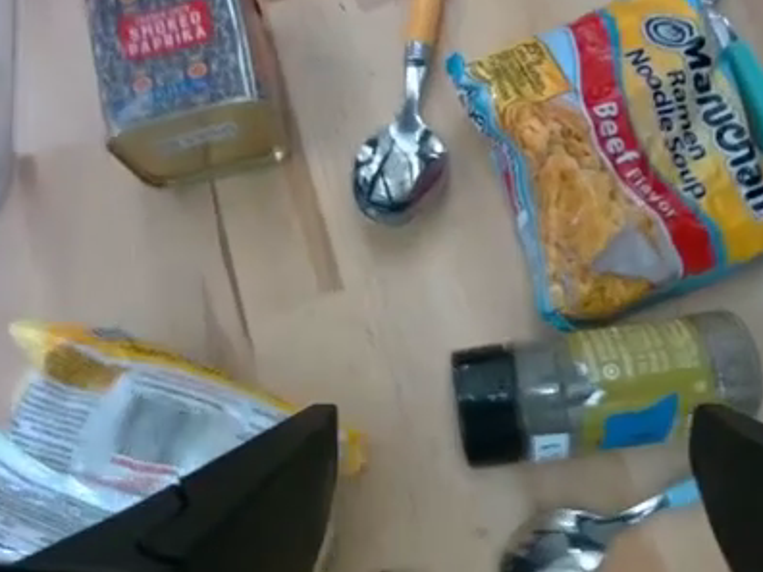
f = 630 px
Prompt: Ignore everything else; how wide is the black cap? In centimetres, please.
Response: 2.0 centimetres

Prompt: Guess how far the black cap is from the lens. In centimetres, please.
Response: 21.9 centimetres

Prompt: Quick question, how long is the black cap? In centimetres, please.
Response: 4.1 centimetres

